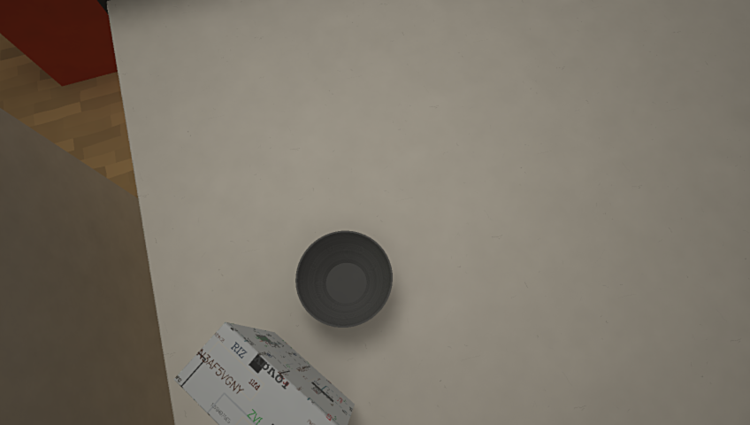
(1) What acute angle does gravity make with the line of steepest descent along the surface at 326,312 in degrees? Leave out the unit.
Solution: 39
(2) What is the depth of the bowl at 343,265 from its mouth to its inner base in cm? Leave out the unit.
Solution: 4
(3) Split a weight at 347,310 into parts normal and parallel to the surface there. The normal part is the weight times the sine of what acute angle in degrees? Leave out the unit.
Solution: 44
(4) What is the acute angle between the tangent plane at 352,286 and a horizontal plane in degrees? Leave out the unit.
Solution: 0
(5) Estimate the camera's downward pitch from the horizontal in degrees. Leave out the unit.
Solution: 70
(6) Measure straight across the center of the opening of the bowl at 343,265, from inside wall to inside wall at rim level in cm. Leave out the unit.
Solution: 10
